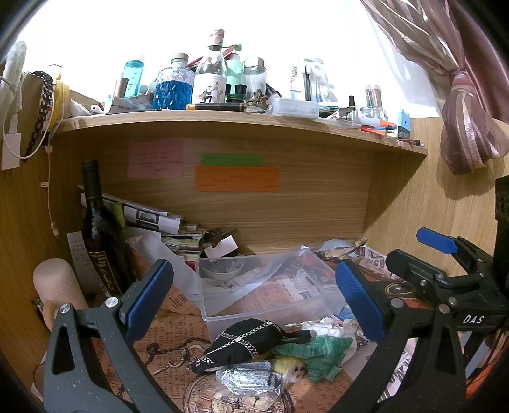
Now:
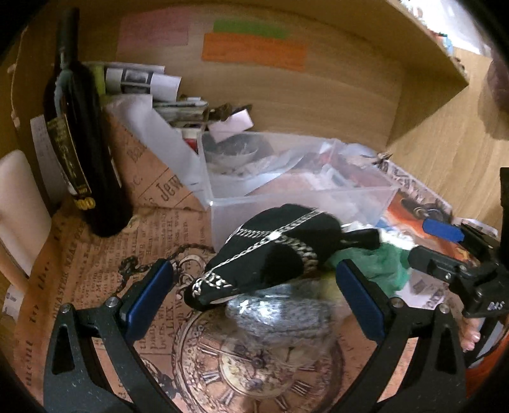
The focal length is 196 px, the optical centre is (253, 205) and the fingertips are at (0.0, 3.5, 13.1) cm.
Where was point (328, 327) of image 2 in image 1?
[275, 386]
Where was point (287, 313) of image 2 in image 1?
[248, 378]
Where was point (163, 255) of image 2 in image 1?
[177, 343]
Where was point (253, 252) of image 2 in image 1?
[227, 347]
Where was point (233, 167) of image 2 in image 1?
[225, 280]
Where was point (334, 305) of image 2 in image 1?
[280, 375]
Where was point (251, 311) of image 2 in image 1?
[229, 376]
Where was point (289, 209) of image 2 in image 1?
[251, 322]
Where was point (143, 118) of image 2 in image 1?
[156, 249]
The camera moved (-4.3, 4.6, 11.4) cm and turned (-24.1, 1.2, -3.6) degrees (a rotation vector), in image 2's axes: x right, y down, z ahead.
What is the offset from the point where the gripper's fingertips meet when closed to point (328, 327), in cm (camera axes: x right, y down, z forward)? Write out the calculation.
Same point in image 1: (275, 386)
Lens distortion: too large to triangulate
Estimated depth ≈ 11.1 cm
Right of the camera ≈ 5.3 cm
Down from the camera ≈ 8.6 cm
Offset = (right, down, depth) − fingertips = (5.3, 8.6, 11.1) − (0.0, 3.5, 13.1) = (5.3, 5.1, -2.0) cm
Between the fingers? no
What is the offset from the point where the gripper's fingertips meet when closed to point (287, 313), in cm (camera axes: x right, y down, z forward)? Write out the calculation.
Same point in image 1: (248, 378)
Lens distortion: too large to triangulate
Estimated depth ≈ 11.7 cm
Right of the camera ≈ 2.3 cm
Down from the camera ≈ 7.4 cm
Offset = (right, down, depth) − fingertips = (2.3, 7.4, 11.7) − (0.0, 3.5, 13.1) = (2.3, 3.9, -1.4) cm
Between the fingers? no
